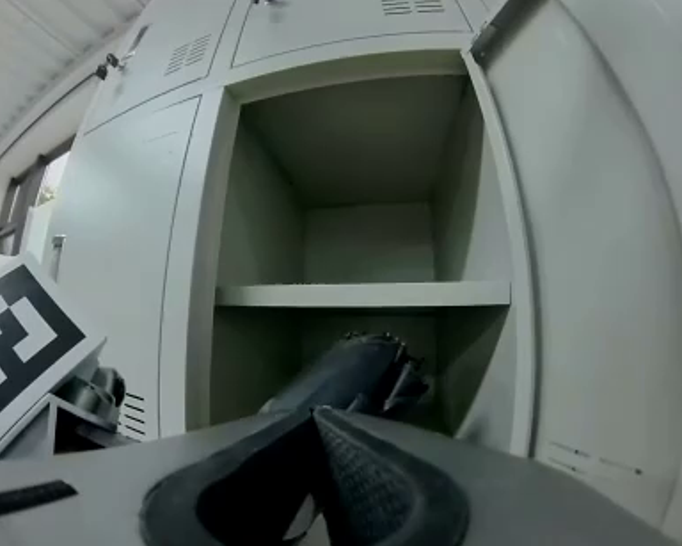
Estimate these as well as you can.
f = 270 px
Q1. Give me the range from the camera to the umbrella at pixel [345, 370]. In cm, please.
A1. ~16.5 cm

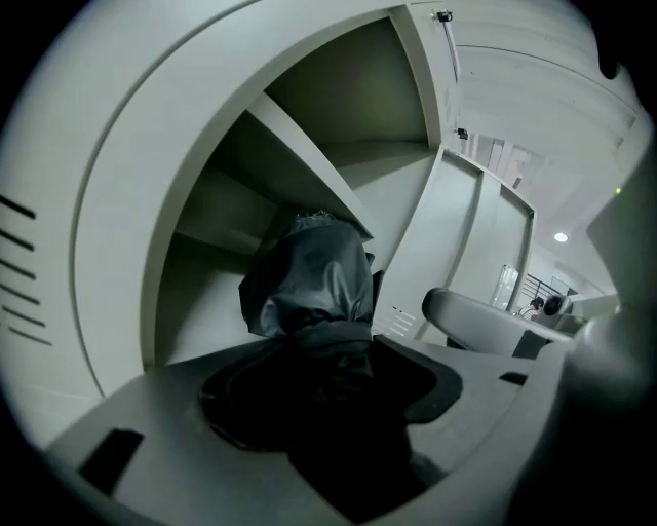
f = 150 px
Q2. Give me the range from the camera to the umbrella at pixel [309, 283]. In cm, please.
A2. ~10.1 cm

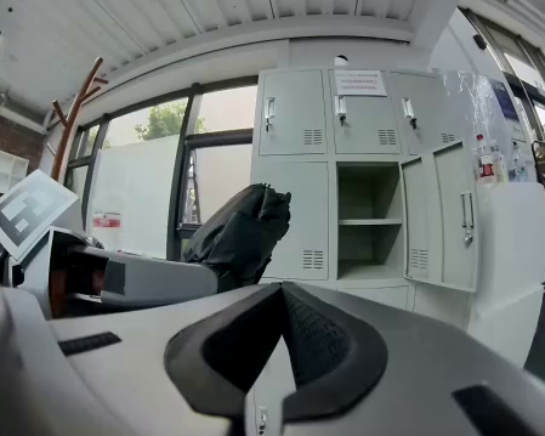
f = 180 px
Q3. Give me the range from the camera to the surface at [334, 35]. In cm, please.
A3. ~108.0 cm

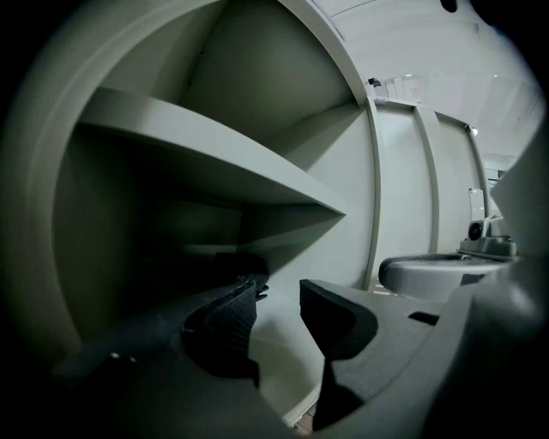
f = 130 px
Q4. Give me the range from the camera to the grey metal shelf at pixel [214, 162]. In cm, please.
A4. ~6.7 cm

